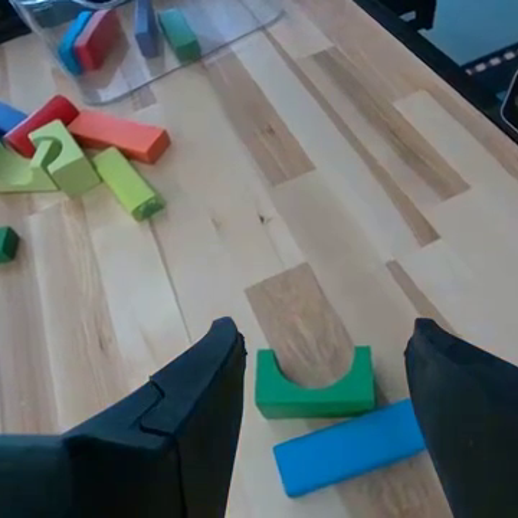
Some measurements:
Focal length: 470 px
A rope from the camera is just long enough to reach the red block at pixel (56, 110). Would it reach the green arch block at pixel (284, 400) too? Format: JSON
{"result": "yes"}
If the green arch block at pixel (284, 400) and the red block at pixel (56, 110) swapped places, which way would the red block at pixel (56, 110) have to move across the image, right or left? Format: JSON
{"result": "right"}
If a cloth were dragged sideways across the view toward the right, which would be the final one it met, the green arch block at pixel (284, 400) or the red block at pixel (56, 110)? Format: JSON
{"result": "the green arch block"}
